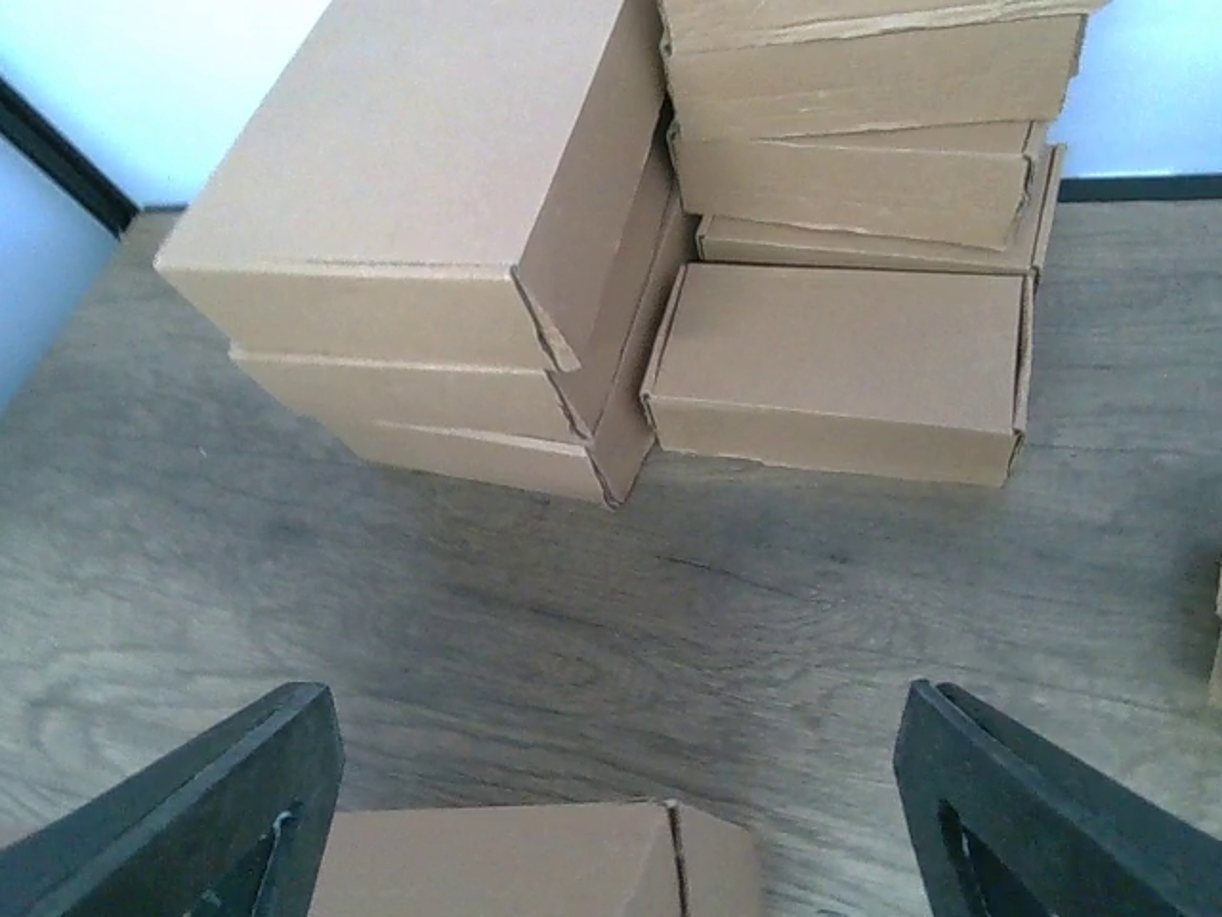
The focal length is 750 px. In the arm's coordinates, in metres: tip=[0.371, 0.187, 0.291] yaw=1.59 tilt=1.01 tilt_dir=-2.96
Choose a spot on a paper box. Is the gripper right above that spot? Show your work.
Paper box: pixel (613, 858)
Going straight down, the gripper lands at: (777, 857)
Gap right in the image ≈ -0.023 m
Gap up in the image ≈ -0.011 m
Image right, in the arm's axes = (cos(yaw), sin(yaw)) = (cos(1.59), sin(1.59)) = (-0.019, 1.000)
Image up, in the arm's axes = (-sin(yaw), cos(yaw)) = (-1.000, -0.019)
Move = gap right × image right + gap up × image up = -0.023 × (-0.019, 1.000) + (-0.011) × (-1.000, -0.019) = (0.011, -0.023) m
Goal = tip + move = (0.371, 0.187) + (0.011, -0.023) = (0.382, 0.164) m
Length of the move = √(0.011² + (-0.023)²) = 0.025 m
Lined up (within 0.02 m)? 0.025 ≥ 0.02, so no
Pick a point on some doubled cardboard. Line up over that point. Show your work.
Doubled cardboard: pixel (936, 182)
Going straight down, the gripper lands at: (777, 857)
Gap right in the image ≈ 0.116 m
Gap up in the image ≈ 0.286 m
Image right, in the arm's axes = (cos(yaw), sin(yaw)) = (cos(1.59), sin(1.59)) = (-0.019, 1.000)
Image up, in the arm's axes = (-sin(yaw), cos(yaw)) = (-1.000, -0.019)
Move = gap right × image right + gap up × image up = 0.116 × (-0.019, 1.000) + 0.286 × (-1.000, -0.019) = (-0.288, 0.111) m
Goal = tip + move = (0.371, 0.187) + (-0.288, 0.111) = (0.083, 0.298) m
Length of the move = √((-0.288)² + 0.111²) = 0.309 m
Lined up before the move (within 0.02 m)? 0.309 ≥ 0.02, so no
